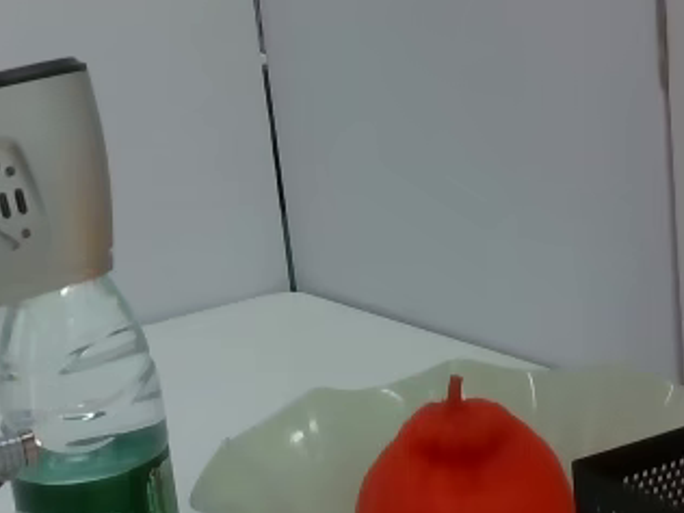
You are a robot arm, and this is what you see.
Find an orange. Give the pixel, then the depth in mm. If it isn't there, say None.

(x=457, y=494), 490 mm

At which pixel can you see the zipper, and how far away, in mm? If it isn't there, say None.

None

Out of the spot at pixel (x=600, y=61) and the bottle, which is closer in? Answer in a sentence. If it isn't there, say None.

The bottle is nearer.

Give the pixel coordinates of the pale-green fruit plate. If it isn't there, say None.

(x=286, y=472)

